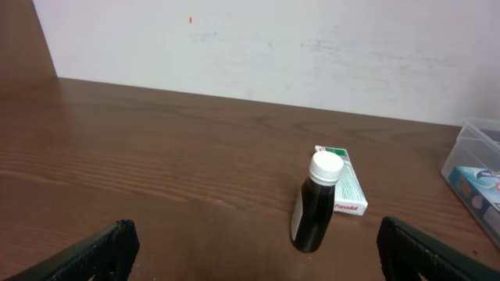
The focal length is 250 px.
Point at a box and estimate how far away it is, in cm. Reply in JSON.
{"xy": [474, 182], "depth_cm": 35.9}
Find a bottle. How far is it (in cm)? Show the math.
Location: (313, 211)
Edge pixels: (298, 196), (333, 206)
Apparent size = sqrt((333 - 298)**2 + (206 - 196)**2) = 36 px
Actual size ~ 3.5 cm
Depth = focal length * actual size / apparent size = 250 * 3.5 / 36 = 24.3 cm
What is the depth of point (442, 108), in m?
0.577
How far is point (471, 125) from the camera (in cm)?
36.3
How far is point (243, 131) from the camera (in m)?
0.493
